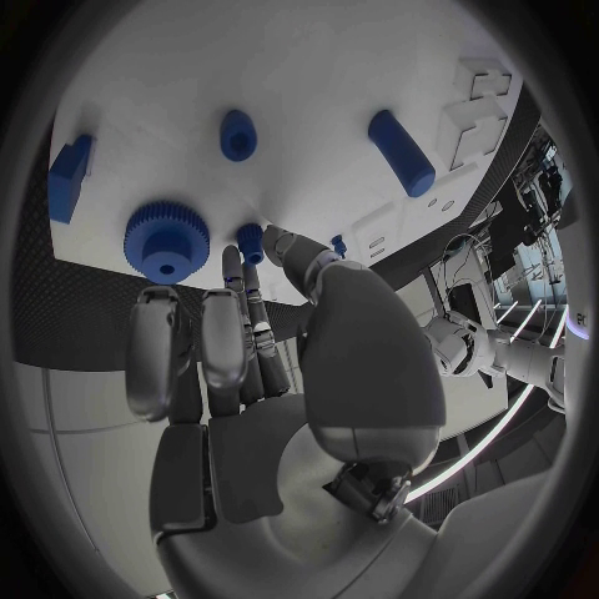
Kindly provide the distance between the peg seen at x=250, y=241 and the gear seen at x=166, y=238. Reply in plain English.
Around 6 centimeters, point to point.
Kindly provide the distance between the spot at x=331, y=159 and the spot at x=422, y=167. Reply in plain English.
Around 6 centimeters, point to point.
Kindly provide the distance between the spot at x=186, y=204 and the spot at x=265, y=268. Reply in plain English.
Around 11 centimeters, point to point.
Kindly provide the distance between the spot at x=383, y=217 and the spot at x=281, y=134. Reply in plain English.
Around 14 centimeters, point to point.
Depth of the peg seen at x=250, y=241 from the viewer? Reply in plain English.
Roughly 12 centimeters.
